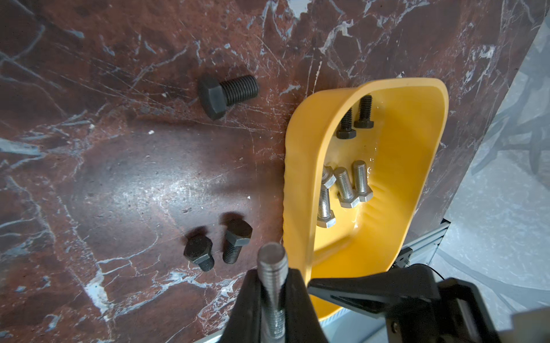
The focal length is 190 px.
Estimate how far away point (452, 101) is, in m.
0.320
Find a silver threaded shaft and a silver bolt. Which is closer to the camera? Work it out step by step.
Silver threaded shaft: pixel (341, 172), depth ≈ 22.5 cm
Silver bolt: pixel (363, 189), depth ≈ 25.0 cm
Depths: 22.5 < 25.0
Closer to the camera: silver threaded shaft
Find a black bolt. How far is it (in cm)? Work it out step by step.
Location: (239, 230)
Edges: (232, 263), (241, 219)
Size in the image = sqrt((241 - 232)^2 + (263 - 219)^2) = 45 px
Physical size ≈ 4.3 cm
Depth = focal length * physical size / size in the image = 190 * 4.3 / 45 = 18.2 cm
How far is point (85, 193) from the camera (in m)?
0.128
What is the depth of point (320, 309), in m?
0.227
